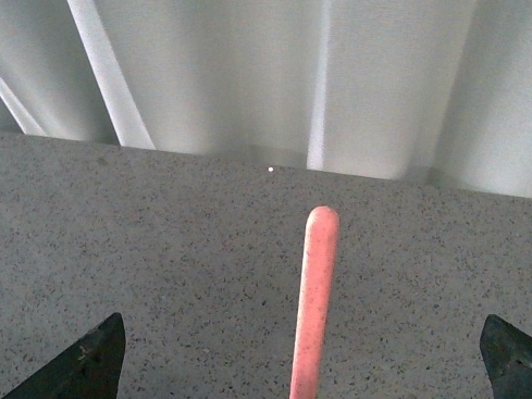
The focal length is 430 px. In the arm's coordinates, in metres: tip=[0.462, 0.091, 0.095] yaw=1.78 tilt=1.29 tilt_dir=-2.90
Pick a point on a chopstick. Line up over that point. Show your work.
Chopstick: at (309, 343)
Spot straight below the gripper: (294, 354)
Gap right in the picture ≈ 0.005 m
Gap up in the picture ≈ 0.002 m
Picture right, in the arm's axes = (cos(yaw), sin(yaw)) = (cos(1.78), sin(1.78)) = (-0.208, 0.978)
Picture up, in the arm's axes = (-sin(yaw), cos(yaw)) = (-0.978, -0.208)
Move = gap right × picture right + gap up × picture up = 0.005 × (-0.208, 0.978) + 0.002 × (-0.978, -0.208) = (-0.003, 0.004) m
Target = tip + move = (0.462, 0.091) + (-0.003, 0.004) = (0.459, 0.095) m
Length of the move = √((-0.003)² + 0.004²) = 0.005 m
Already lined up (within 0.02 m)? 0.005 < 0.02, so yes
